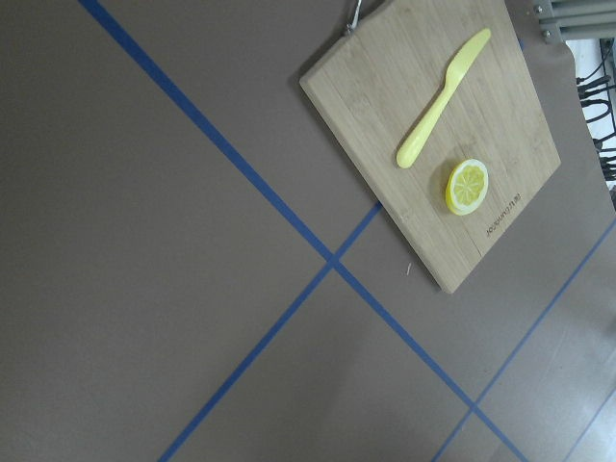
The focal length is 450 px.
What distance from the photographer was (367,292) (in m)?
0.514

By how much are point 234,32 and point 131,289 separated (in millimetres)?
229

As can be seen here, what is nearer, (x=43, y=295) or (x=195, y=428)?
(x=43, y=295)

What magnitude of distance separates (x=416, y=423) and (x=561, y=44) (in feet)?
1.749

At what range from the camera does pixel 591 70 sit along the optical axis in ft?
2.039

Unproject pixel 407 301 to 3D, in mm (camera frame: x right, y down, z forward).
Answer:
(122, 84, 552)

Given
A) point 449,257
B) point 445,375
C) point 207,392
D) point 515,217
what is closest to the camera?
point 207,392

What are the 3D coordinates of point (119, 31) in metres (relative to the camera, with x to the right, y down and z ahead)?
(-0.136, -0.146, 0.323)

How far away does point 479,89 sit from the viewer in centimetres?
49.1

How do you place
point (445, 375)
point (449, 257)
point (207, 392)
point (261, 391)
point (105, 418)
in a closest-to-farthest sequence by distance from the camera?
point (105, 418)
point (207, 392)
point (261, 391)
point (449, 257)
point (445, 375)

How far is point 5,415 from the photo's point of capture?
0.358m

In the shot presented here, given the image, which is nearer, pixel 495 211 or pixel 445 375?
pixel 495 211

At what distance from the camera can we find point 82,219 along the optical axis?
34.6 cm

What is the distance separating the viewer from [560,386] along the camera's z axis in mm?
812

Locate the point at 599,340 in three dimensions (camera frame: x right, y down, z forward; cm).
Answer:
(54.6, 20.1, 83.8)

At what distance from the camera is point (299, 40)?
391mm

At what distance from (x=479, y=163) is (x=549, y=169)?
166 millimetres

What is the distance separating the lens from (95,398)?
15.42 inches

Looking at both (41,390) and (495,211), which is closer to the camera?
(41,390)

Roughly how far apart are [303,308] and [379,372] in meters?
0.159

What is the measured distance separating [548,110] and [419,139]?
9.39 inches

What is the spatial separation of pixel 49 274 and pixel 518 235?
22.27 inches

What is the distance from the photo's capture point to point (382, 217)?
19.48 inches
